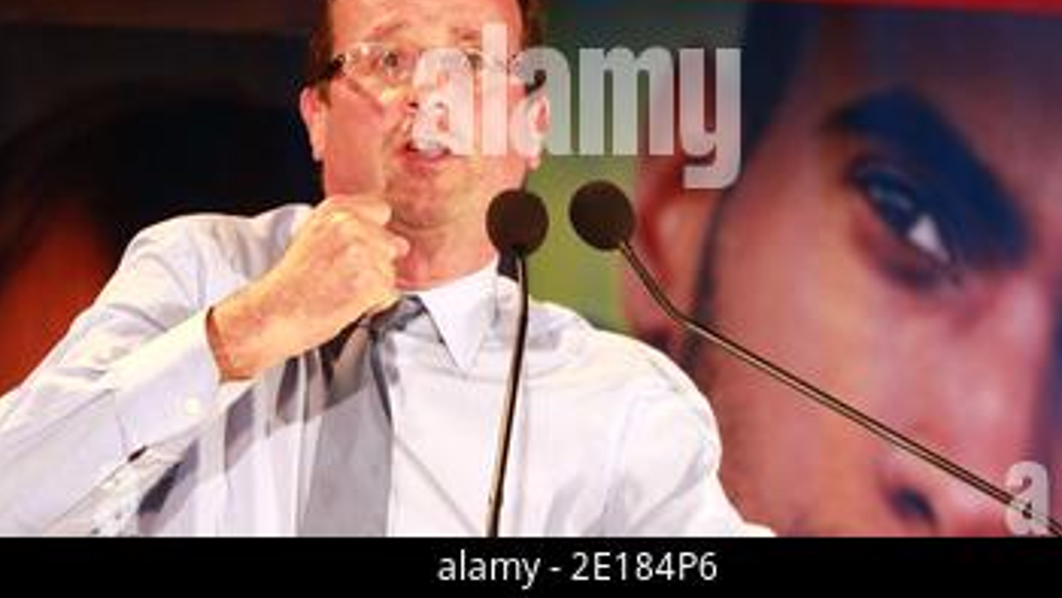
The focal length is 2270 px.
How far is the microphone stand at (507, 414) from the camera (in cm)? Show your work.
Opposite edges: (525, 256), (496, 536)
Actual span ≈ 29.7 cm
Span in the image = √((525 − 496)² + (536 − 256)²) = 281 px
Distance from the camera = focal length × actual span ÷ span in the image = 2270 × 29.7 ÷ 281 = 239.9 cm
